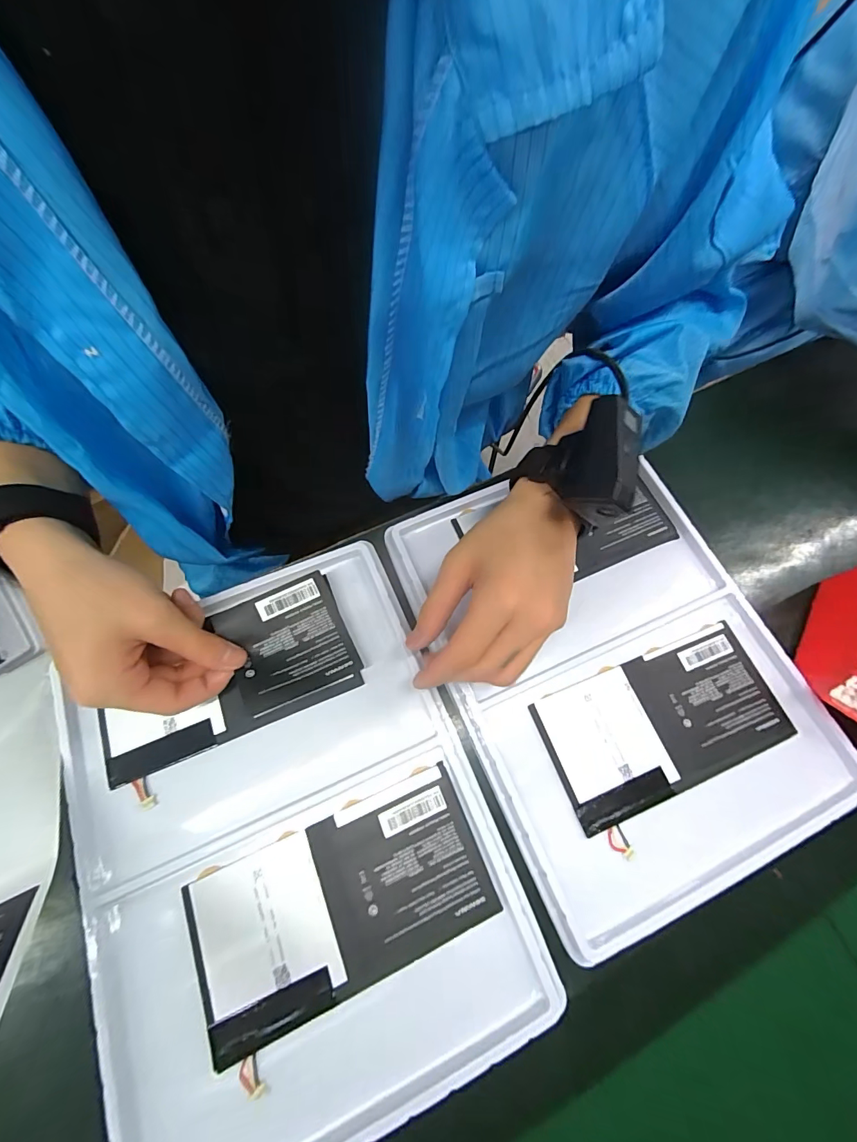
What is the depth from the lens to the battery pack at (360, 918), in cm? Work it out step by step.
Opposite edges: (198, 980), (477, 848)
Real size parallel to the image plane ≈ 18.9 cm
Size in pixels = √((477 - 198)² + (980 - 848)²) = 309 px
Focal length ≈ 420 px
Distance = focal length × real size / size in pixels = 420 × 18.9 / 309 = 25.7 cm
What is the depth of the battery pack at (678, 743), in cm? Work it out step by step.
Opposite edges: (556, 772), (763, 680)
Real size parallel to the image plane ≈ 16.4 cm
Size in pixels = √((763 - 556)² + (772 - 680)²) = 227 px
Distance = focal length × real size / size in pixels = 420 × 16.4 / 227 = 30.3 cm
